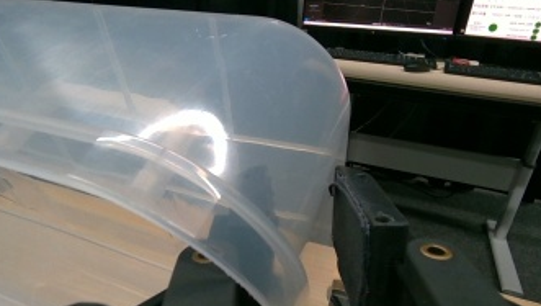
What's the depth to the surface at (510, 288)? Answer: The depth is 1.294m.
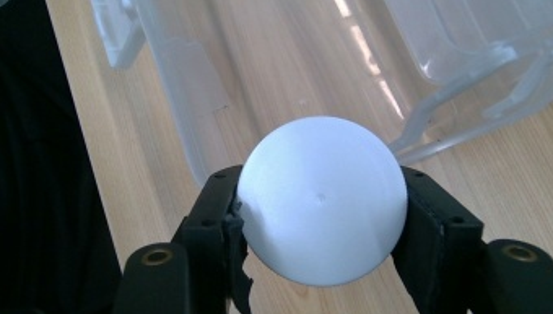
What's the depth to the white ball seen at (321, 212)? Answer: The depth is 0.071m.
